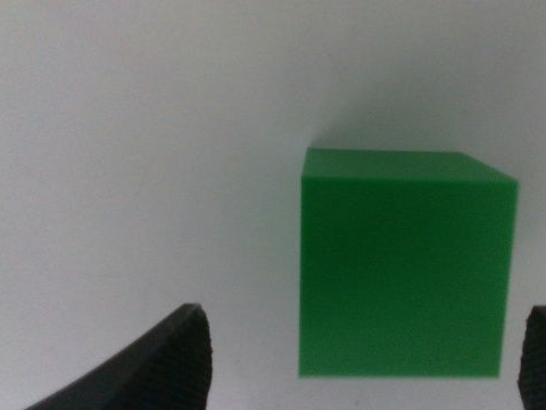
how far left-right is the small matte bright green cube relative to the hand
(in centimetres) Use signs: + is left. -0.8
